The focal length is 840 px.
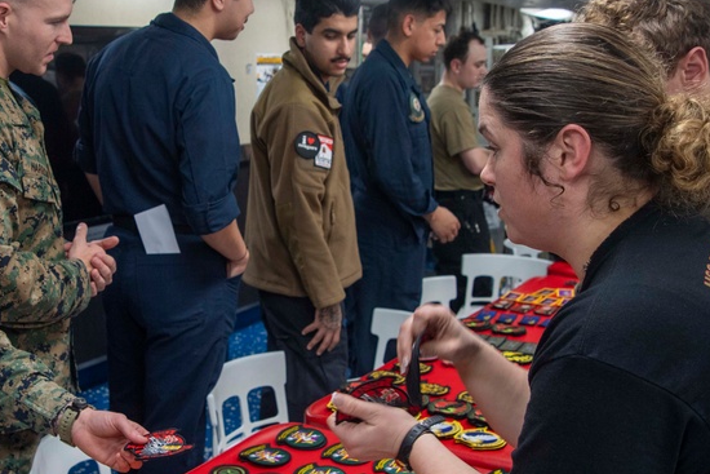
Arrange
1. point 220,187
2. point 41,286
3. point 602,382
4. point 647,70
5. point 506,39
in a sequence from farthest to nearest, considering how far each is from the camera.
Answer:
point 506,39 → point 220,187 → point 41,286 → point 647,70 → point 602,382

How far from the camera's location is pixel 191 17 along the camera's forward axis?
277 cm

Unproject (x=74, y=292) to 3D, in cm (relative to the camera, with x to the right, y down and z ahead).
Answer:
(-75, 15, 218)

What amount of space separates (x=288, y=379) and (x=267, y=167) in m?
0.84

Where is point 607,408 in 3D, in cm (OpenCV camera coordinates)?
(30, 21, 106)

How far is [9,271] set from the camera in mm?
1987

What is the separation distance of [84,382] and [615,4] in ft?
11.9

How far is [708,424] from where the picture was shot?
3.58 feet

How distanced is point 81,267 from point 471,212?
313cm

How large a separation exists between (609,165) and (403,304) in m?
2.65

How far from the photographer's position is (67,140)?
4.12m

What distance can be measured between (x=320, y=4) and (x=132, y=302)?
52.3 inches

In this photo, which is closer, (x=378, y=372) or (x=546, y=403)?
(x=546, y=403)

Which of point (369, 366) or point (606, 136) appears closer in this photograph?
point (606, 136)

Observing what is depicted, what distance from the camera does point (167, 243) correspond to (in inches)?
107

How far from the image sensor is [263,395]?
343cm

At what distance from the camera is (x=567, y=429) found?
108 centimetres

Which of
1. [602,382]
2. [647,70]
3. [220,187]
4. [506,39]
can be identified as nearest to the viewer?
[602,382]

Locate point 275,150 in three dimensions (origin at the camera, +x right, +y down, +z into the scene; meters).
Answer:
(-0.30, -0.32, 3.10)

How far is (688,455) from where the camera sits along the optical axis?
3.64ft

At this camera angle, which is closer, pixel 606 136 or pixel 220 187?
pixel 606 136

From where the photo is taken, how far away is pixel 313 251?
307 cm

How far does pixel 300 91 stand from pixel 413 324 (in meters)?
1.56
